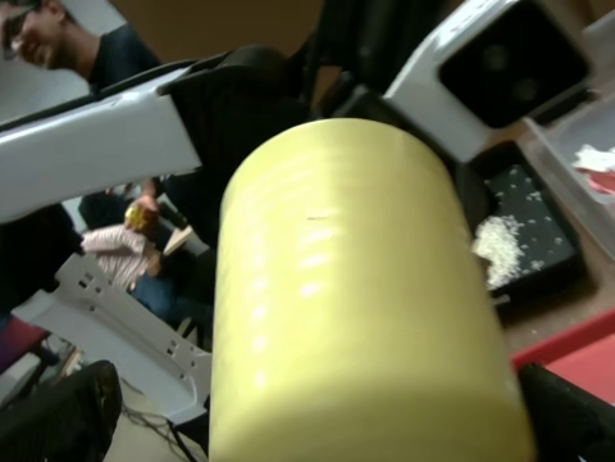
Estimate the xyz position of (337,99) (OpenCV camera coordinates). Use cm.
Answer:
(1.3, -5.4, 17.2)

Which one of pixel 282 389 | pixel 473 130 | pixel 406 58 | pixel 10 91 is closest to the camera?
pixel 282 389

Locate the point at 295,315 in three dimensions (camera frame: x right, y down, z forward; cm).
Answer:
(-0.2, 1.6, 7.7)

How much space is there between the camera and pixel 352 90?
16.7 cm

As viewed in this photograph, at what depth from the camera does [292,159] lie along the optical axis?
0.337 ft

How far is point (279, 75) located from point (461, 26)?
0.113m

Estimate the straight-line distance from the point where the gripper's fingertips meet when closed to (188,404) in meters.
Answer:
0.354

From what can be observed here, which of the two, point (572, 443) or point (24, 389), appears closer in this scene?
point (572, 443)

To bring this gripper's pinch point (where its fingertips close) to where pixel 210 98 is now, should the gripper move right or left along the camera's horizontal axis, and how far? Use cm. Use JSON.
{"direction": "left", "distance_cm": 5.6}

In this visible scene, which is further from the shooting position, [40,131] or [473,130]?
[40,131]

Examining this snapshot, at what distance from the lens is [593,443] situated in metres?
0.068

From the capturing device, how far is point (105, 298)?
0.371 meters

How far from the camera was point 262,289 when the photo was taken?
0.085 meters

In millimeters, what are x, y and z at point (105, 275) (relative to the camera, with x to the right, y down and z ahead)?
(-185, 41, 384)

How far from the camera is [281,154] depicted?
0.347 ft

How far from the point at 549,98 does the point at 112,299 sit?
1.202ft

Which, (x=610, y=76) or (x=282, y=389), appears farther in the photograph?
(x=610, y=76)

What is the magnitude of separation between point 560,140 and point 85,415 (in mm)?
661

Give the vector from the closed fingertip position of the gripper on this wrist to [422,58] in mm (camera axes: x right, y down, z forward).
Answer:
(42, -101, 63)

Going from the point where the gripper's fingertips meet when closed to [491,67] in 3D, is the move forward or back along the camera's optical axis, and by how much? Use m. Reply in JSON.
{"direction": "forward", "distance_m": 0.055}

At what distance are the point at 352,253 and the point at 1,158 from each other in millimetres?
286

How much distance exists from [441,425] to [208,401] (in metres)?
0.393

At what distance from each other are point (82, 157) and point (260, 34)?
50.4cm

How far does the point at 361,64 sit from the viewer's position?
8.87 inches

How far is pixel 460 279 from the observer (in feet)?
0.285

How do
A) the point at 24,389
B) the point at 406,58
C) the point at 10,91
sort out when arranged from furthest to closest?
the point at 10,91 → the point at 24,389 → the point at 406,58

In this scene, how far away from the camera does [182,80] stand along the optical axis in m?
0.233
